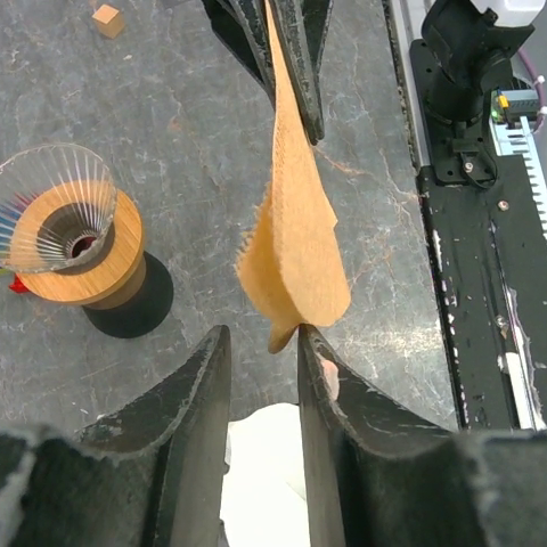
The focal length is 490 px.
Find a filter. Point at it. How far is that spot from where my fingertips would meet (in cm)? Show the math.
Where the fingertips would meet: at (262, 336), depth ≈ 14.9 cm
Filter: at (45, 207), depth ≈ 37.5 cm
Forward = object depth - fingertip depth = 37.5 - 14.9 = 22.6 cm
Right of the fingertips ≈ -16.9 cm
Down from the fingertips ≈ -7.0 cm
Distance = √(forward² + right² + down²) = √(22.6² + (-16.9)² + (-7.0)²) = 29.1 cm
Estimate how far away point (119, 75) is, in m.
0.607
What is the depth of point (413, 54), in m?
0.580
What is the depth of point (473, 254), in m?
0.503
